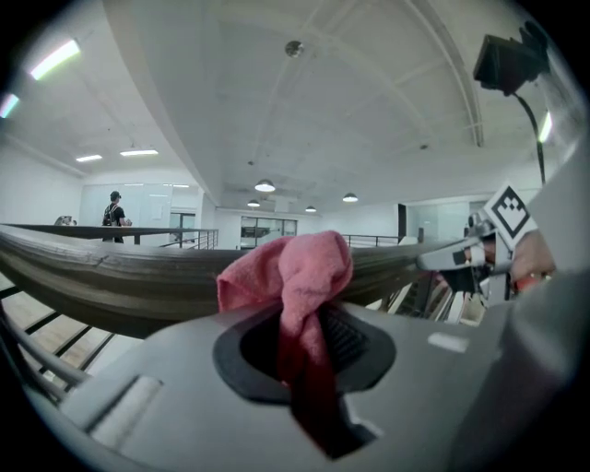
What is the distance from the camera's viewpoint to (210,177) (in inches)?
129.49

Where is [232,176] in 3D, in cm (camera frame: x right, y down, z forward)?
(-272.0, -223.4, 547.4)

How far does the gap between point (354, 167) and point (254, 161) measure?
11.960 ft

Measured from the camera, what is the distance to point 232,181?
5.88 m

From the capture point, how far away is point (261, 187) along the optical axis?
3.43m

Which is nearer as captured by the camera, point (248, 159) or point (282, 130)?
point (282, 130)

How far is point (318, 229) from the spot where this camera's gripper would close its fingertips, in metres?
8.72

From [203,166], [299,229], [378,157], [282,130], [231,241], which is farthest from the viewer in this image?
[299,229]

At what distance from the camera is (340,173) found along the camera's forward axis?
5243 mm

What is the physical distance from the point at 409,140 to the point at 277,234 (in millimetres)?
7487

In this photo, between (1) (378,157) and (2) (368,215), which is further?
(2) (368,215)

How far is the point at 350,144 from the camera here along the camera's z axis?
11.485 ft

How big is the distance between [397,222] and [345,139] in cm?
334.4

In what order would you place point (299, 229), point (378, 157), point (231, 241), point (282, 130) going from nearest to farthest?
point (282, 130) → point (378, 157) → point (231, 241) → point (299, 229)

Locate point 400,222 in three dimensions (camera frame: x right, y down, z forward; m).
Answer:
(3.876, -0.201, 4.392)

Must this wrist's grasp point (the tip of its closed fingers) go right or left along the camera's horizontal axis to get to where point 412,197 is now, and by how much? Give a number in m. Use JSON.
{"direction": "right", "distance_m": 3.741}

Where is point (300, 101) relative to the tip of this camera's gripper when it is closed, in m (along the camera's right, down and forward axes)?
(0.082, -2.647, 2.135)

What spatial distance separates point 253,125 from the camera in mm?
2922

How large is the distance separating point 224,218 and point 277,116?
5.56 meters

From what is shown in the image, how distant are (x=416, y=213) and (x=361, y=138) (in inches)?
149.45

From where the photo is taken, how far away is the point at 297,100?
2.20m

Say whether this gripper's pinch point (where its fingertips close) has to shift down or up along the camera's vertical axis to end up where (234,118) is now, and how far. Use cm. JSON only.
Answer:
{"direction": "up", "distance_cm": 265.3}

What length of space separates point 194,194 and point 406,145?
25.997 feet

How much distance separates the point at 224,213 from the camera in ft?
21.85

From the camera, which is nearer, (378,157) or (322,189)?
(378,157)

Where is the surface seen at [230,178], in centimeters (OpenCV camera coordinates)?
(-291.3, -221.0, 560.4)

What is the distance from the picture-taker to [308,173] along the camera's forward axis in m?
5.43
